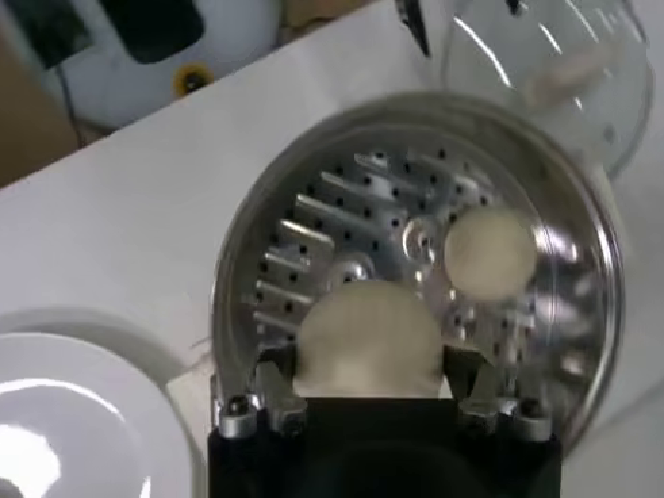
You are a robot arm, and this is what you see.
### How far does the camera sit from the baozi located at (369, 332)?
Looks like 22.6 centimetres.

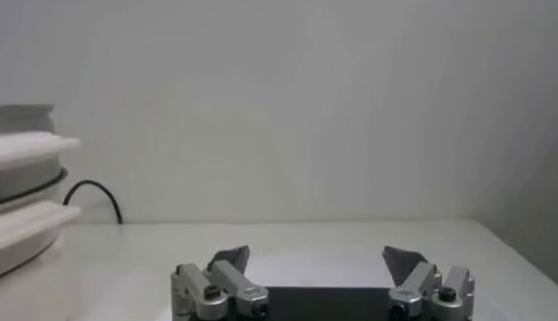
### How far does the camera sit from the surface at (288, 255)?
Looks like 47.2 centimetres.

